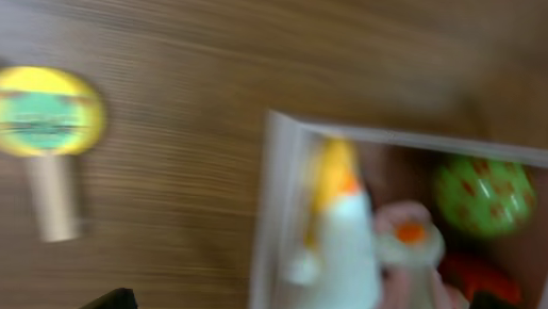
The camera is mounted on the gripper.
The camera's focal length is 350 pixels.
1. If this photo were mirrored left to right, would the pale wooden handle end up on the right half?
Yes.
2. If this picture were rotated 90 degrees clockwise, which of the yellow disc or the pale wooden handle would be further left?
The pale wooden handle.
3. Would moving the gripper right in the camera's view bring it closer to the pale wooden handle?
No.
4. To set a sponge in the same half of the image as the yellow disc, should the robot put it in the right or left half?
Left.
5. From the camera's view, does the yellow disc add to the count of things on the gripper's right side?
No.
